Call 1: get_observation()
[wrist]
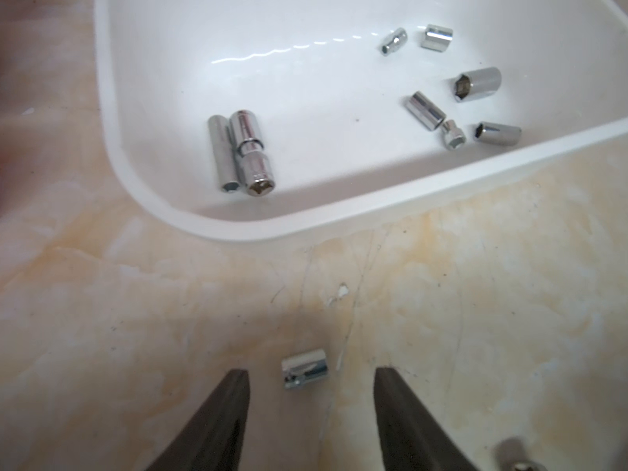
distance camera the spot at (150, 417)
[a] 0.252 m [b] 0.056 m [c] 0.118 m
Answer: c
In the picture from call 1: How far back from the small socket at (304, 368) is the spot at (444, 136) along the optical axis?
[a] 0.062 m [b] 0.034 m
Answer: a
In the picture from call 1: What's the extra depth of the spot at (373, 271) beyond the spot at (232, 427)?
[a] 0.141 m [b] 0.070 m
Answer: b
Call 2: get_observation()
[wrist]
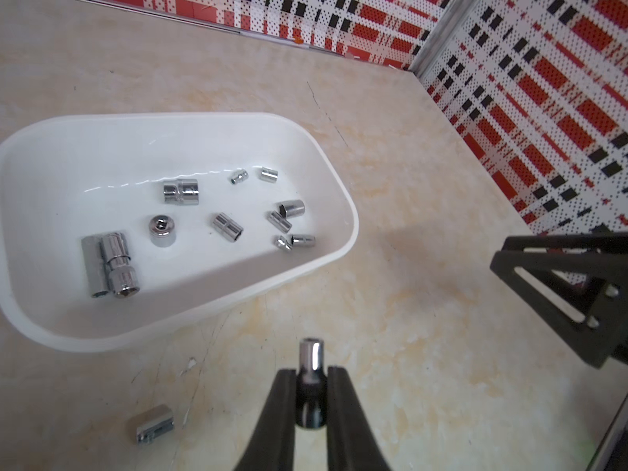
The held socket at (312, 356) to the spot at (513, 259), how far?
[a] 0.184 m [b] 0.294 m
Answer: a
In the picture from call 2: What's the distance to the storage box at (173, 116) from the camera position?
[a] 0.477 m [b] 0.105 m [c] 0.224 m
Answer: c
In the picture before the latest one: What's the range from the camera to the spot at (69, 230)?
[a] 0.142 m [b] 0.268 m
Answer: a
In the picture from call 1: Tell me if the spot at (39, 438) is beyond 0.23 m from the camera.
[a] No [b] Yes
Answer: a
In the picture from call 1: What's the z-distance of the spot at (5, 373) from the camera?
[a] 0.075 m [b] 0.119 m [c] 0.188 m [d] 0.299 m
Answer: b
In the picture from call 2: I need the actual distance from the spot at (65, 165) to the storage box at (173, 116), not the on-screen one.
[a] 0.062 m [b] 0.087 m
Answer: b
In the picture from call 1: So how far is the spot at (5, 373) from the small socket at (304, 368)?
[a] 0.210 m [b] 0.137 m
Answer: b
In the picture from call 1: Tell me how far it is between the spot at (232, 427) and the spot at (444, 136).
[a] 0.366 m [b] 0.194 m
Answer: b
